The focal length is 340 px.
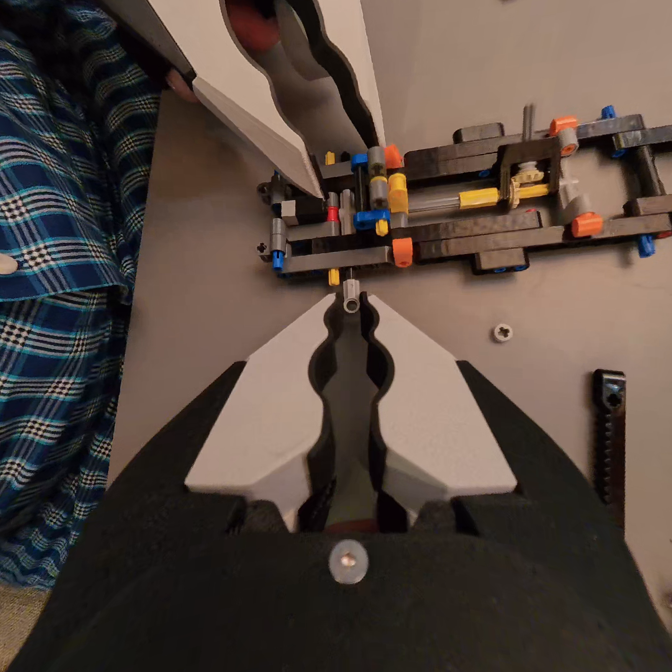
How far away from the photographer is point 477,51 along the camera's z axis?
16.8cm

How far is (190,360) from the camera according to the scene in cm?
17.7

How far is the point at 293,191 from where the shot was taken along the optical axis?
165 millimetres

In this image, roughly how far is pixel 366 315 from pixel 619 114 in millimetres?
153

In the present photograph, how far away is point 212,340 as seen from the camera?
0.176 metres

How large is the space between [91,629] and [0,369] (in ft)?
0.408

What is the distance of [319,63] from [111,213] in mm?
146

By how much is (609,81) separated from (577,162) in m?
0.044

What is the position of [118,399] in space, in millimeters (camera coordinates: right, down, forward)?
(-124, 36, 202)

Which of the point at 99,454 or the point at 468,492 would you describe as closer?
the point at 468,492

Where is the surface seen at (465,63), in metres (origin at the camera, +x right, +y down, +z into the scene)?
(0.067, -0.141, 0.168)

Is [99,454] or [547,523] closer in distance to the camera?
[547,523]

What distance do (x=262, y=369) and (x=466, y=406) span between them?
53 mm

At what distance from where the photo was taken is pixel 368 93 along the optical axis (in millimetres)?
141

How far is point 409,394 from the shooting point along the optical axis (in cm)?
8.3

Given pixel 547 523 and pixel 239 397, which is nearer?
pixel 547 523

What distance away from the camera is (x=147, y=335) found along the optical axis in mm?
185

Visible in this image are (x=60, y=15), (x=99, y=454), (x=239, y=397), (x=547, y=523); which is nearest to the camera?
(x=547, y=523)

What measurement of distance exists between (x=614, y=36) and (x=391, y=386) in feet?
0.682

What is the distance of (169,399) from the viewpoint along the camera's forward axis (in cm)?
17.6

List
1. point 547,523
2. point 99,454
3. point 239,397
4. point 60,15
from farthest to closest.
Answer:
point 60,15 > point 99,454 > point 239,397 > point 547,523

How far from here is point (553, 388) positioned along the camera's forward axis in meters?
0.136

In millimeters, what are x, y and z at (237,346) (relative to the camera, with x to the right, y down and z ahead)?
(-49, 5, 172)
